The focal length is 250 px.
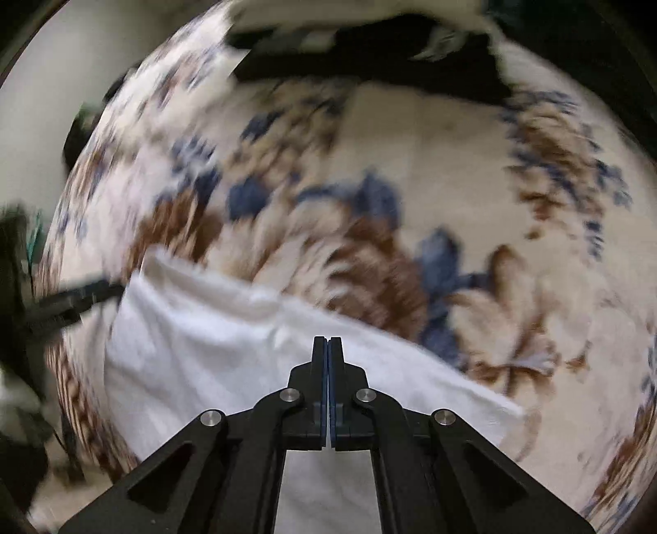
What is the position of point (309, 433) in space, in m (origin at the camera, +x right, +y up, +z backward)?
(-0.006, -0.046, -0.065)

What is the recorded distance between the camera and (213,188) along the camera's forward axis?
20.9 cm

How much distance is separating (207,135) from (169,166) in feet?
0.20

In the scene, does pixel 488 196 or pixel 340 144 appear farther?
pixel 340 144

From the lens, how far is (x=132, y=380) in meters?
0.17

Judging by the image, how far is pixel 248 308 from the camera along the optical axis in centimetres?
17.4

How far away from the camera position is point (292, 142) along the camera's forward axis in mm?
204

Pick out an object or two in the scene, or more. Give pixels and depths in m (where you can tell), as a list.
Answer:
- black clothes [370,62]
- white garment [205,353]: 0.169 m

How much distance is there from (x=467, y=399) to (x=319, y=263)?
14.1cm

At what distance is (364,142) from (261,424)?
0.21 metres

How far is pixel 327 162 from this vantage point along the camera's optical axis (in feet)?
0.64

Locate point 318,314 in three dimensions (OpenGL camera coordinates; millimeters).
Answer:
(-8, -24, -167)

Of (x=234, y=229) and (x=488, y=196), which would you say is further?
(x=234, y=229)

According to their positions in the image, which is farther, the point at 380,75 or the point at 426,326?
the point at 380,75

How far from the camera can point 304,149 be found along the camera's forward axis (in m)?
0.20

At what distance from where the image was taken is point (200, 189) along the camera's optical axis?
21.2 cm

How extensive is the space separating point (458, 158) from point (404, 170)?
50mm

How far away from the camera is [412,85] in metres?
0.19
